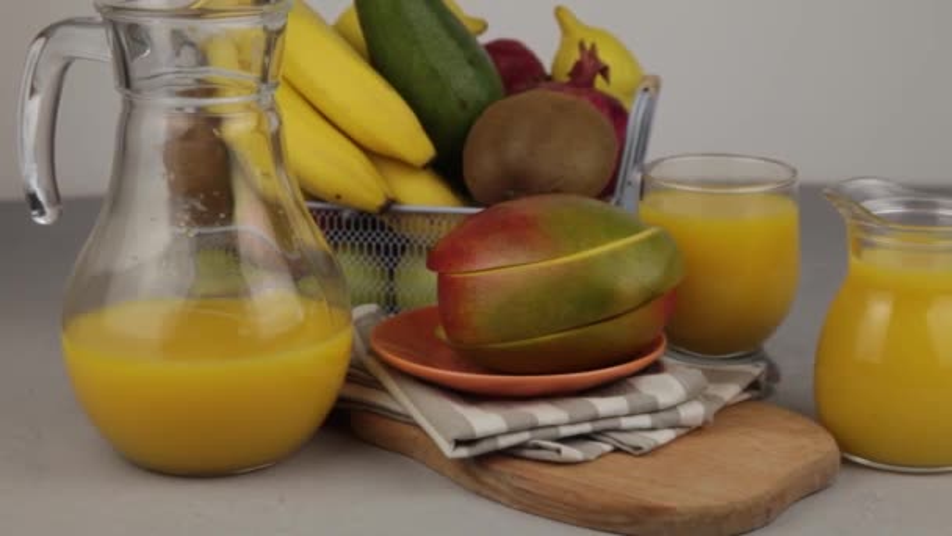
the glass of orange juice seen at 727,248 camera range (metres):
1.32
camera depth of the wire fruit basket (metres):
1.37
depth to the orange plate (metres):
1.21
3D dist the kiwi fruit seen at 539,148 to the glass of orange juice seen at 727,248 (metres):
0.10
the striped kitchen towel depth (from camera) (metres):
1.19
